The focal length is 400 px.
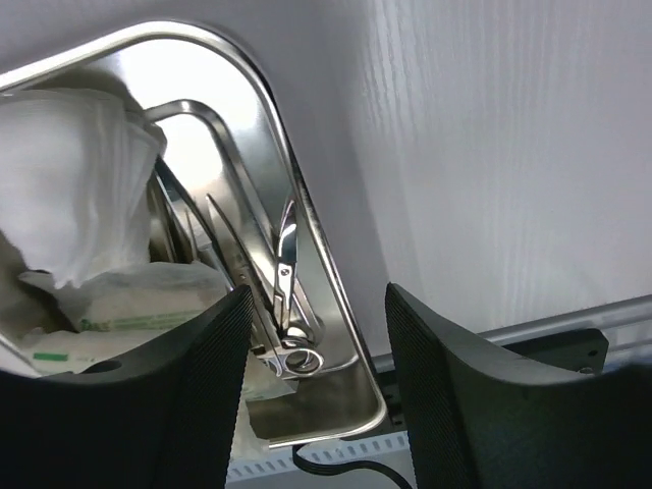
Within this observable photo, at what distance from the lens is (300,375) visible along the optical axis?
0.259 m

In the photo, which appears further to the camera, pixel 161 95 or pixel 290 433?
pixel 290 433

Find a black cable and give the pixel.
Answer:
[336, 468]

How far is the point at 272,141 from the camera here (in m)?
0.167

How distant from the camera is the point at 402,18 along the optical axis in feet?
0.465

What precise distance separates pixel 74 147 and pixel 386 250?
0.477ft

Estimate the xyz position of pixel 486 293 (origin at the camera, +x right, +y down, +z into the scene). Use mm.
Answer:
(98, 30, 234)

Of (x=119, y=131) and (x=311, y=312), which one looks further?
(x=311, y=312)

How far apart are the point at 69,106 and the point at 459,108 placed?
14.7 cm

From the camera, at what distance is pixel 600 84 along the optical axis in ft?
0.526

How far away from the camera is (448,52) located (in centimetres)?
15.0

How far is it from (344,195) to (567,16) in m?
0.109

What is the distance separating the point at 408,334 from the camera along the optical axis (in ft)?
0.389

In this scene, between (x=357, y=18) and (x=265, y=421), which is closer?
(x=357, y=18)

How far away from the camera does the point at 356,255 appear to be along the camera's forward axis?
8.22 inches

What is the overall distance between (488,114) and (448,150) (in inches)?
0.84

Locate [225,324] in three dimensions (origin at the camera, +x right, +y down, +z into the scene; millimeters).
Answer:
(-27, 23, 111)

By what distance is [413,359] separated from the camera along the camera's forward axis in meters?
0.113
